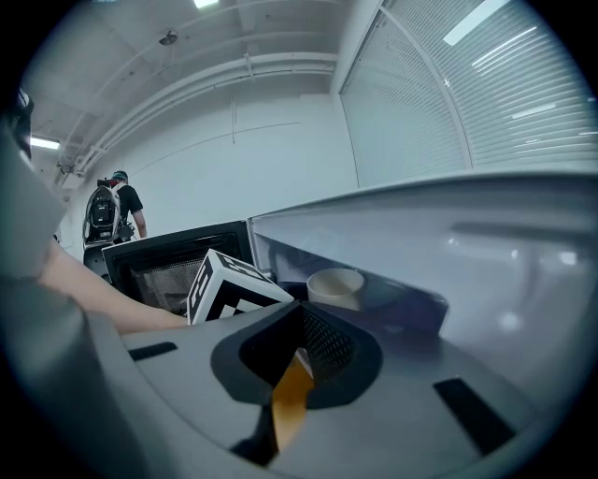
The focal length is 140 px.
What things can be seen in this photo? A pale cup, a black-and-white patterned block, an open dark door with a mesh window, a person wearing a backpack, someone's arm, window blinds and ceiling lights.
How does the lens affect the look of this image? It is a wide fisheye view that bends straight lines and leaves the corners black.
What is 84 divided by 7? 12
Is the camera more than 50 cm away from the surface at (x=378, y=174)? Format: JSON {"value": true}
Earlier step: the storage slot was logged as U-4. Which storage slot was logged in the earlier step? U-4
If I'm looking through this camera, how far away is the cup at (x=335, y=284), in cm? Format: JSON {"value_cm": 22.0}
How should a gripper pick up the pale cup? Grip it gently by the sides and keep it upright in case there is something in it.
